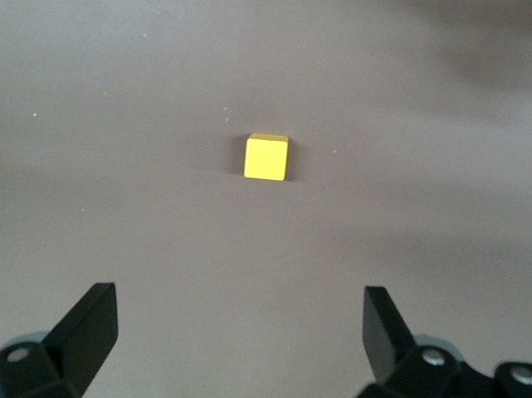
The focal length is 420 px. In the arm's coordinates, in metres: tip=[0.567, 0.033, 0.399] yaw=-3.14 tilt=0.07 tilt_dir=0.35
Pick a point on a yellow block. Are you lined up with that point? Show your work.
Yellow block: pixel (265, 150)
Spot straight below the gripper: (280, 151)
Offset right in the image: about -0.019 m
Offset up in the image: about 0.001 m
Image right, in the arm's axes = (cos(yaw), sin(yaw)) = (cos(-3.14), sin(-3.14)) = (-1.000, -0.002)
Image up, in the arm's axes = (-sin(yaw), cos(yaw)) = (0.002, -1.000)
Move = offset right * image right + offset up * image up = -0.019 * (-1.000, -0.002) + 0.001 * (0.002, -1.000) = (0.019, -0.001) m
Target = tip + move = (0.567, 0.033) + (0.019, -0.001) = (0.586, 0.032) m
Distance to move = sqrt(0.019^2 + (-0.001)^2) = 0.019 m
Lined up (within 0.02 m)? 0.019 < 0.02, so yes
